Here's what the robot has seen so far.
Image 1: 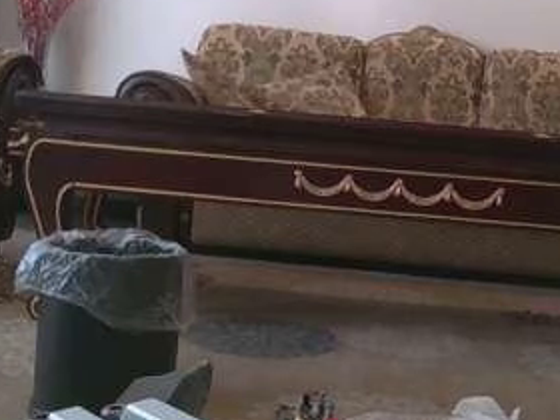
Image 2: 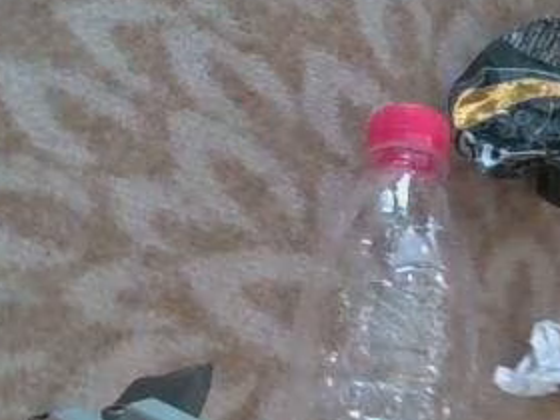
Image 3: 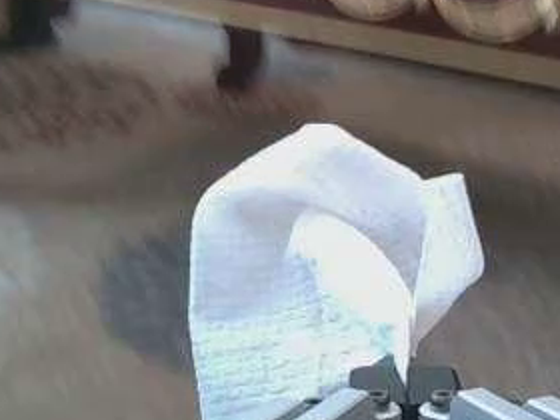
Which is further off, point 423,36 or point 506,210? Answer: Out of point 423,36 and point 506,210, the one further from the camera is point 506,210.
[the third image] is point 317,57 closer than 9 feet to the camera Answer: Yep.
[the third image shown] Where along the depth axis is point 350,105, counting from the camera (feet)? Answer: The depth at point 350,105 is 5.3 feet.
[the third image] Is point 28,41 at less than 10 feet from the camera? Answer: Yep.
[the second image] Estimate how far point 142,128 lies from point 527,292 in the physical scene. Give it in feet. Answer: A straight line from point 527,292 to point 142,128 would be 0.6 feet long.
